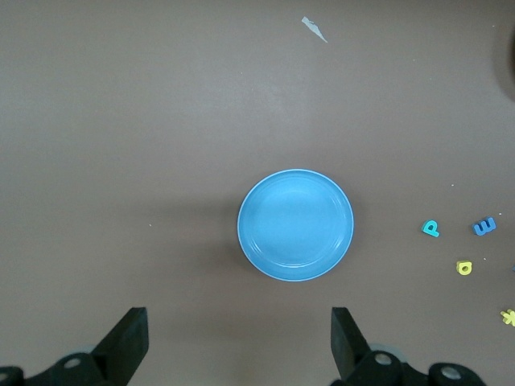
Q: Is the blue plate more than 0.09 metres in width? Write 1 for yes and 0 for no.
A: 1
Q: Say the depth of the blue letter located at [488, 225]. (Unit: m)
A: Approx. 0.557 metres
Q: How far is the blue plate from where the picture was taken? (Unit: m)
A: Approx. 0.544 metres
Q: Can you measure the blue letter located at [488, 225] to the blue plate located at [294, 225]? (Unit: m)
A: Approx. 0.352 metres
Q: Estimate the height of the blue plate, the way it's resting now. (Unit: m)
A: Approx. 0.022 metres
